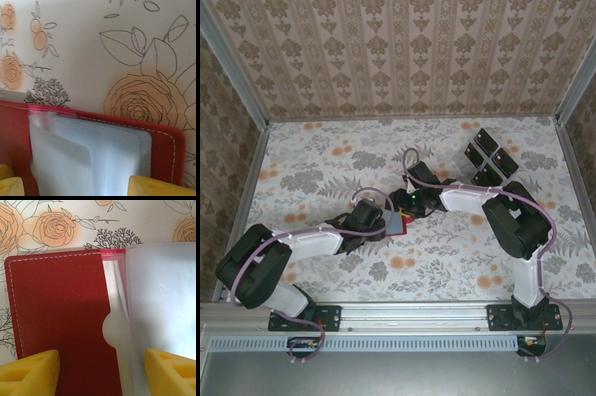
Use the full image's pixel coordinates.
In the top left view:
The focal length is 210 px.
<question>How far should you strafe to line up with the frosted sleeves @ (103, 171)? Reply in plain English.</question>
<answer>1.5 cm to the right to line up with the frosted sleeves @ (103, 171).</answer>
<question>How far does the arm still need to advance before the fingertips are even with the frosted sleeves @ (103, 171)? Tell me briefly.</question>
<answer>The frosted sleeves @ (103, 171): 1.7 cm.</answer>
